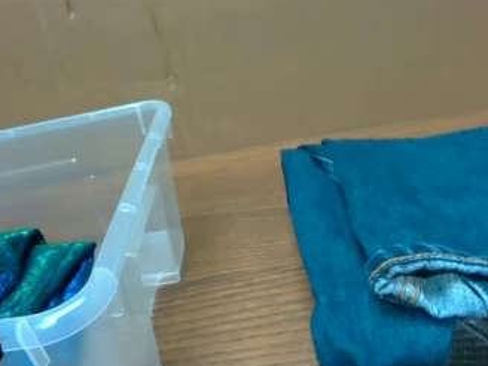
Input: Is the container near [69, 176] closer to the right or left edge of the photo?
Output: left
Input: In a 1x2 grid whose cells are indexed by decreasing x, which cell contains the container near [69, 176], column 1 or column 0?
Output: column 1
